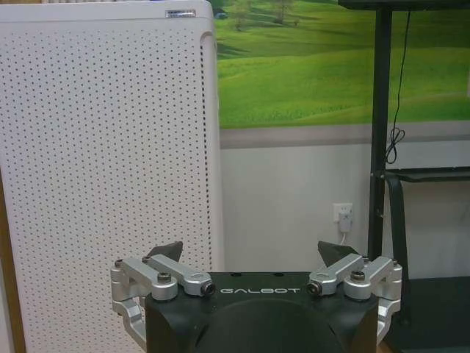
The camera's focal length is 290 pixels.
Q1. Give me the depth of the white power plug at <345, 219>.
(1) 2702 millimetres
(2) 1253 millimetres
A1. (2) 1253 millimetres

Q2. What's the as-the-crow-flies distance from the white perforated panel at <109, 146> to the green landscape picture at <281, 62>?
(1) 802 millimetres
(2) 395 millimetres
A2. (1) 802 millimetres

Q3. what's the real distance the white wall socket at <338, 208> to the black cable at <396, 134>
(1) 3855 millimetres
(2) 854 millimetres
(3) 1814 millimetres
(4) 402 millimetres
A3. (4) 402 millimetres

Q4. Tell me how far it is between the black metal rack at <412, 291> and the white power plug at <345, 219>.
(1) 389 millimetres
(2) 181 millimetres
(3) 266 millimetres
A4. (1) 389 millimetres

